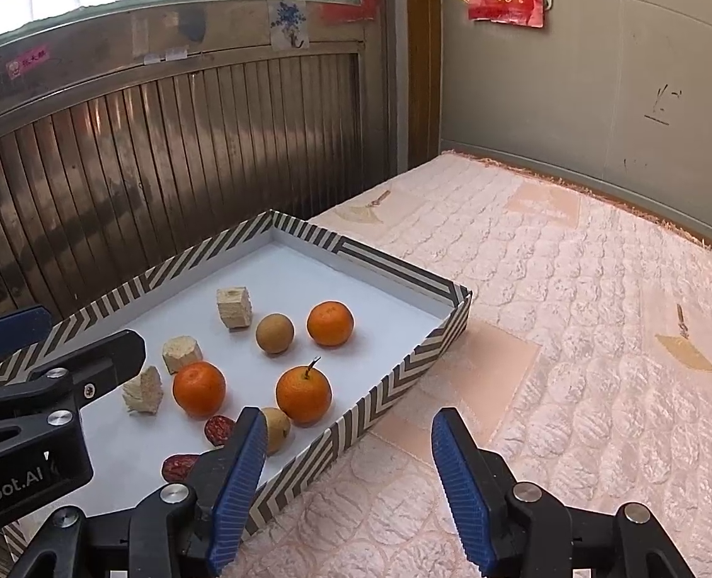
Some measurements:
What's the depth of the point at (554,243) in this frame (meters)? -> 0.41 m
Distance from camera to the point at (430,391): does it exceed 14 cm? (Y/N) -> Y
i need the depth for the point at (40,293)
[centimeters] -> 32 cm
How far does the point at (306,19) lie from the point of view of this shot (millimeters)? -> 480 mm
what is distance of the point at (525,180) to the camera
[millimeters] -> 575 mm
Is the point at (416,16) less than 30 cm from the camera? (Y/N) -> N
